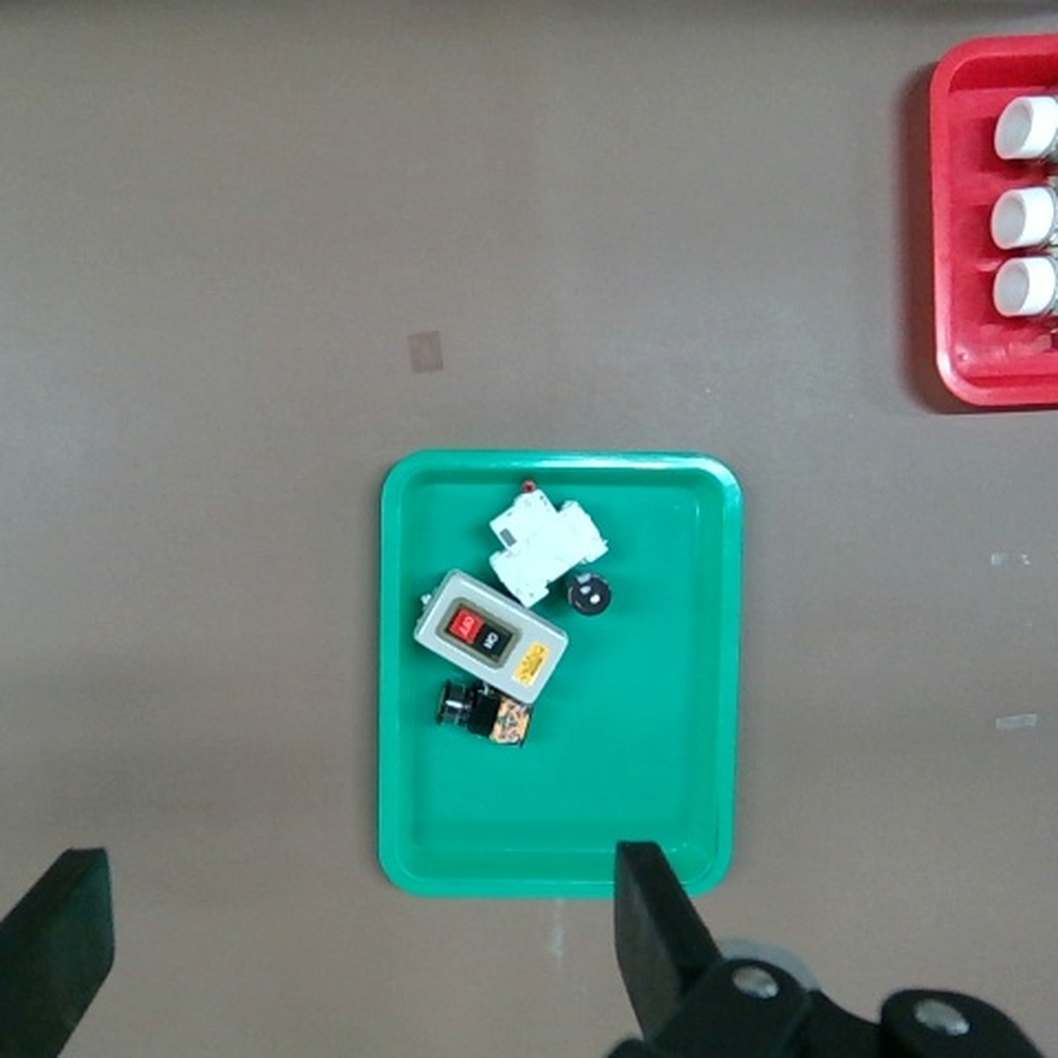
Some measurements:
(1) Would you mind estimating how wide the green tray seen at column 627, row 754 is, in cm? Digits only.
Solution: 26.3
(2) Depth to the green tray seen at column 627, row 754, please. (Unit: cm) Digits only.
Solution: 65.4
